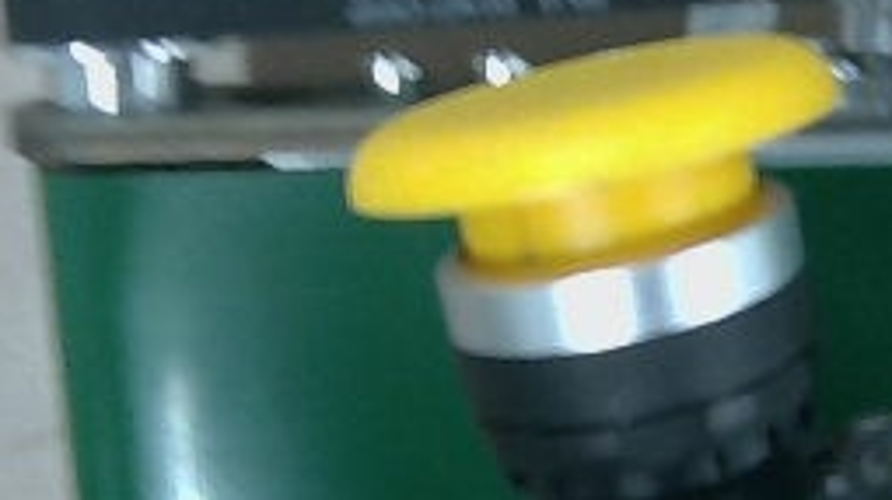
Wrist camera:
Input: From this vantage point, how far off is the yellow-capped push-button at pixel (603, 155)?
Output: Roughly 13 centimeters.
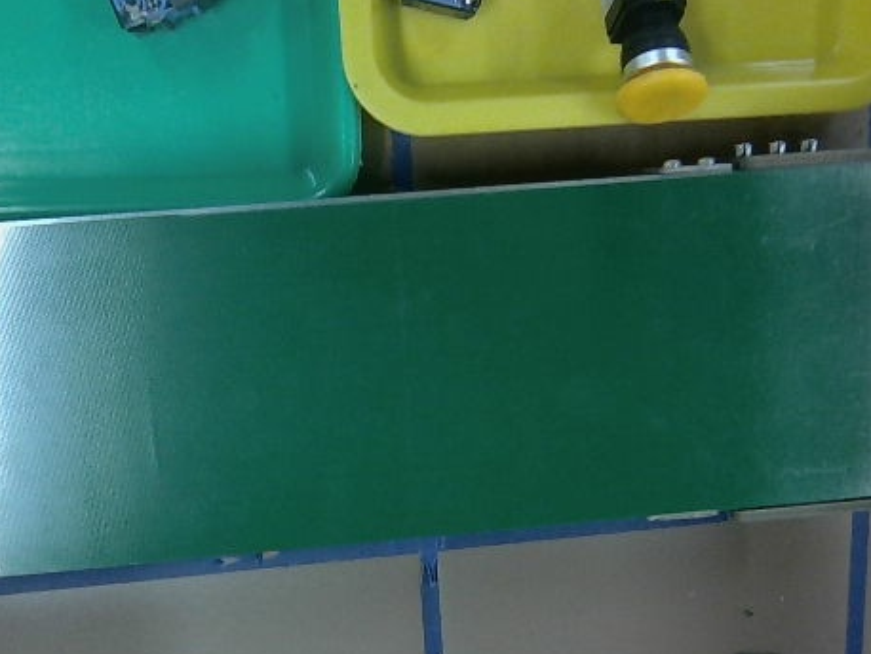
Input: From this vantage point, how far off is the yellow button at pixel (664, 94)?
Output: Roughly 37 centimeters.
